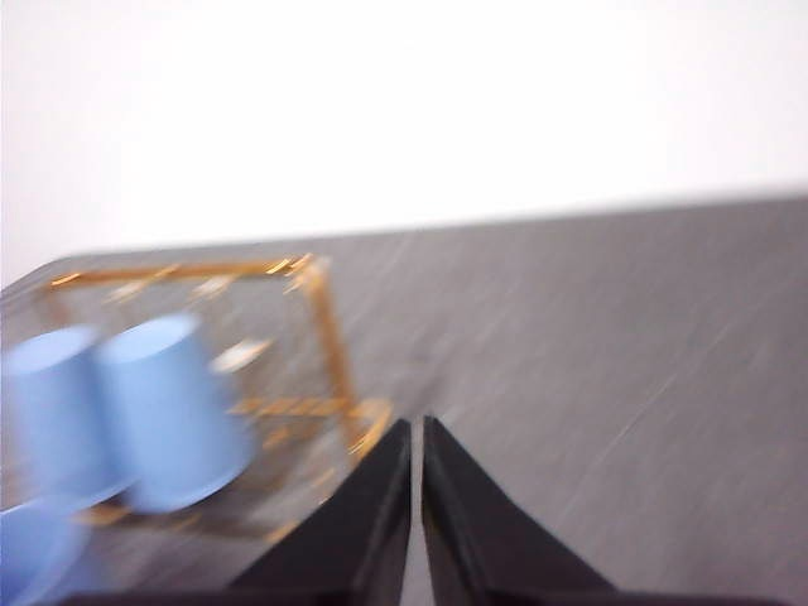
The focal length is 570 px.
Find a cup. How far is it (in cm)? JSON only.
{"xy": [190, 447], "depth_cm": 37.9}
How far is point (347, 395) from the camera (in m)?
0.41
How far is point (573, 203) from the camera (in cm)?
75.4
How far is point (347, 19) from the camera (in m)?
0.72
